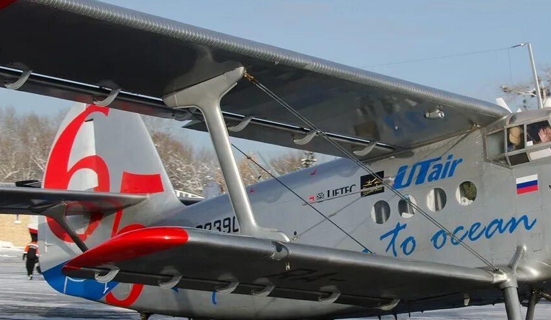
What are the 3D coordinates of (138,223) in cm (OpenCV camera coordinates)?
(-211, 98, 1393)

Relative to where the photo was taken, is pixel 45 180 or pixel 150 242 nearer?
pixel 150 242

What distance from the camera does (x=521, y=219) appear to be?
9.39m

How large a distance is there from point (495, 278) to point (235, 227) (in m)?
4.40

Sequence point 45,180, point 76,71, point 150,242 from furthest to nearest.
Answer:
point 45,180 → point 76,71 → point 150,242

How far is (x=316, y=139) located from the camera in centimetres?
1116

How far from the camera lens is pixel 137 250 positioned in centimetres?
758

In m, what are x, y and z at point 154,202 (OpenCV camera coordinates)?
(-1.86, 0.65, 13.92)

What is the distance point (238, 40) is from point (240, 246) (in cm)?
209

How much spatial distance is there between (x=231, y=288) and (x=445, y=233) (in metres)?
2.52

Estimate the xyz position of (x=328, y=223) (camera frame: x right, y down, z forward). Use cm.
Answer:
(67, 81, 1117)

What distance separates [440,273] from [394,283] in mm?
617

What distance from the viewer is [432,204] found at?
33.6 ft

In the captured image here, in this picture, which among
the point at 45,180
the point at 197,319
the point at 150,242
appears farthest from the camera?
the point at 45,180

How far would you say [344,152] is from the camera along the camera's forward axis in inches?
423

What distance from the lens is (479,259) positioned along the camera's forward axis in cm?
960

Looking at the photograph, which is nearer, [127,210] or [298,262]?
[298,262]

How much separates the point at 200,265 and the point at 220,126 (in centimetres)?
149

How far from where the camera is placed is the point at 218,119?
916 cm

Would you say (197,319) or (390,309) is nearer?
(390,309)

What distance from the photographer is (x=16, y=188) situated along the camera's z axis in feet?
39.2

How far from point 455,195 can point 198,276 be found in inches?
122

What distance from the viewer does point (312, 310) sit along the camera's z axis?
11.1 metres
